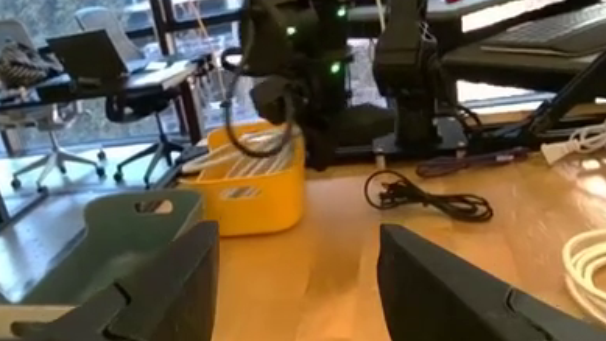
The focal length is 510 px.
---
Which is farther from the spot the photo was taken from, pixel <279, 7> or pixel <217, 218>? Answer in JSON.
{"estimate": "pixel <217, 218>"}

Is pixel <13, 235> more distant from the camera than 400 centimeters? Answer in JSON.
{"estimate": false}

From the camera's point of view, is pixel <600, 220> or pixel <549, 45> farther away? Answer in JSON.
{"estimate": "pixel <549, 45>"}

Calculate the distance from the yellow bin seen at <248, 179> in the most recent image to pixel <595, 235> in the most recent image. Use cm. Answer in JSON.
{"estimate_cm": 33.4}

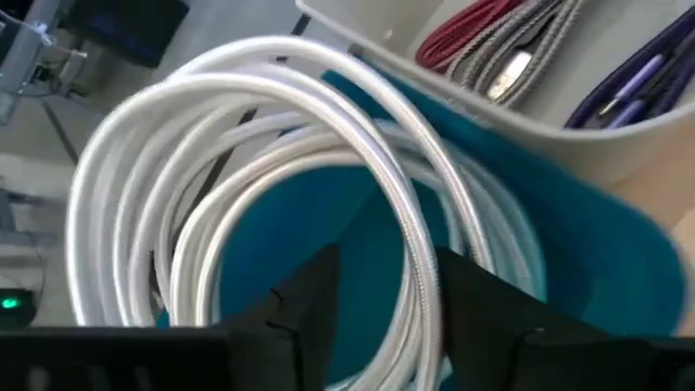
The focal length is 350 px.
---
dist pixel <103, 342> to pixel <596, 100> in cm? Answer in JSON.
{"estimate_cm": 16.2}

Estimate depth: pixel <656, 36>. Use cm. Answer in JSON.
{"estimate_cm": 13.8}

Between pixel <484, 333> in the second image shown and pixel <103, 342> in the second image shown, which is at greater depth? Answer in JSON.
{"estimate": "pixel <484, 333> in the second image shown"}

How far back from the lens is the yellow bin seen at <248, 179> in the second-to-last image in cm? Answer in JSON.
{"estimate_cm": 55.9}

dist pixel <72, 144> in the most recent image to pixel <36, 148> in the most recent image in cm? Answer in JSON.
{"estimate_cm": 69.1}

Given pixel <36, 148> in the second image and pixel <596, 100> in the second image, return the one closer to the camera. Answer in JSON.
{"estimate": "pixel <596, 100> in the second image"}

